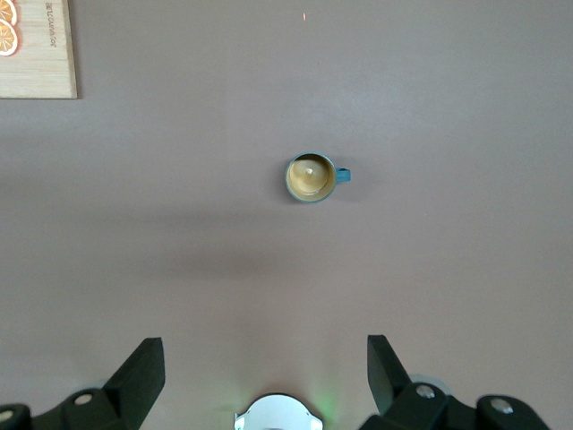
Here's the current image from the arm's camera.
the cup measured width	9.2 cm
